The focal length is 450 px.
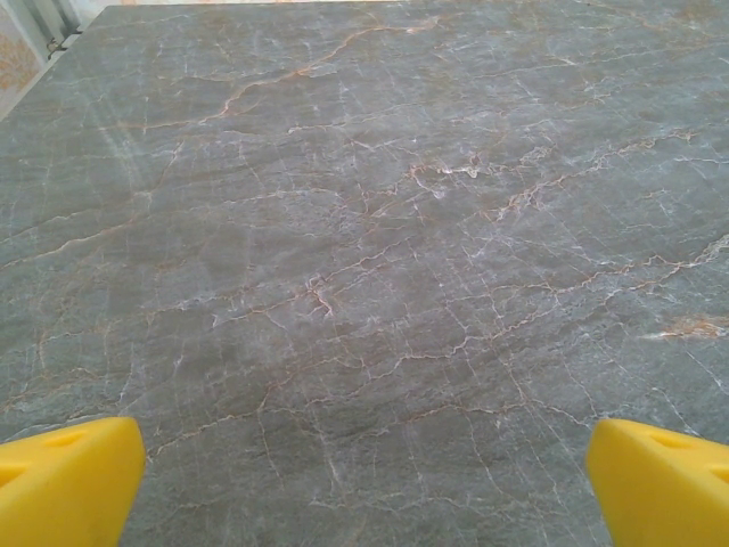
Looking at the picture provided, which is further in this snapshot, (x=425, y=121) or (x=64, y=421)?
(x=425, y=121)

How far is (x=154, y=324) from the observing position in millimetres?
191

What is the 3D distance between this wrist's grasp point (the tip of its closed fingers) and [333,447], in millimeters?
69

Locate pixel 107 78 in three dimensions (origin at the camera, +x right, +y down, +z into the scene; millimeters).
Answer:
(-180, -141, 318)

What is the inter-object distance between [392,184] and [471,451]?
0.138 metres

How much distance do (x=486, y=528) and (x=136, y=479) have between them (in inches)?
4.15

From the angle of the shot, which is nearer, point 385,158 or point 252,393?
point 252,393

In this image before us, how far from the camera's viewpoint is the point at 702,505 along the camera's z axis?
6.5cm

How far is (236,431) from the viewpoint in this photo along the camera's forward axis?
16.2 cm

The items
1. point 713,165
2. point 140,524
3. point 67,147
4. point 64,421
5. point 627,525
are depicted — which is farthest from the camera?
point 67,147

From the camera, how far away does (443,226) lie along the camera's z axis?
218 millimetres

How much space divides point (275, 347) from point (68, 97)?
10.07 inches

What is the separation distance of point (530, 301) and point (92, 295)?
19.4 centimetres

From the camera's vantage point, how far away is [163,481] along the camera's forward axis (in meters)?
0.152

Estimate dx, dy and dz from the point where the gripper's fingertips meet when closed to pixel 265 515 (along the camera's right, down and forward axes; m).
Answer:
(-0.031, 0.044, 0.051)

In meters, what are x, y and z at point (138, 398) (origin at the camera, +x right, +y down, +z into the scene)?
(-0.085, 0.048, 0.171)

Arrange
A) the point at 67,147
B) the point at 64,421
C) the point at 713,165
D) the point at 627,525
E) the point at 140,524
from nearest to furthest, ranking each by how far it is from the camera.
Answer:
the point at 627,525, the point at 140,524, the point at 64,421, the point at 713,165, the point at 67,147

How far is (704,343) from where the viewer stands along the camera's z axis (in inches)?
6.86

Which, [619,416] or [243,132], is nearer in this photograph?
[619,416]

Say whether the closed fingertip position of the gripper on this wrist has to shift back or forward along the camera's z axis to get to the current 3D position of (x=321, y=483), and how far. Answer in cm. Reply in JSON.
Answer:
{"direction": "forward", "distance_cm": 5.6}

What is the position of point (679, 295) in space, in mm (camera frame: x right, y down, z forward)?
(136, 9, 188)

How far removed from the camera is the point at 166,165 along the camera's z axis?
0.255 meters

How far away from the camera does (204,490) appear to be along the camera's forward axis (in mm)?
150

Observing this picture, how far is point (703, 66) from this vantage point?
29.3 cm

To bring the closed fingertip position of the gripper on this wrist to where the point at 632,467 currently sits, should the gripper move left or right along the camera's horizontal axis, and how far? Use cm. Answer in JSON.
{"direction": "right", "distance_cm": 4.8}

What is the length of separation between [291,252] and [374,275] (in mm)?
42

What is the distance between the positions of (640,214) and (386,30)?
23.4 centimetres
